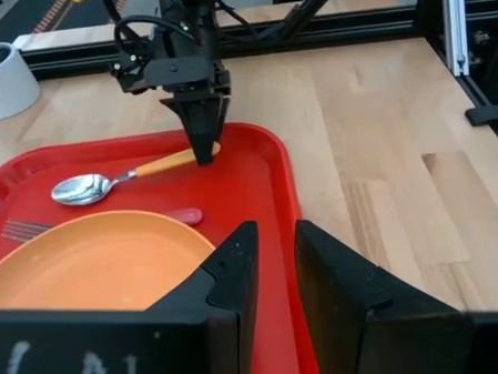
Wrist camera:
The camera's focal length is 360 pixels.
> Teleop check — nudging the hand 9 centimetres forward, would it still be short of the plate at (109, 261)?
Yes.
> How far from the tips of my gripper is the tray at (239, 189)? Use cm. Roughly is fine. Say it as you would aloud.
Twenty-eight centimetres.
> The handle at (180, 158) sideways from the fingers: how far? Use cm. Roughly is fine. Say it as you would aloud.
Nine centimetres to the left.
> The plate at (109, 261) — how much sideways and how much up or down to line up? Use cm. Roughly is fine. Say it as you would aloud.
Fourteen centimetres to the left, thirteen centimetres down.
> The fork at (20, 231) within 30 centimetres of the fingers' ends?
No.
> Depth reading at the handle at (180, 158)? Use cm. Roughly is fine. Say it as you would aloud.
Forty-two centimetres.
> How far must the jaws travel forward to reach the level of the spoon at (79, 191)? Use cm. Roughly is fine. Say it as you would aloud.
Twenty-seven centimetres.
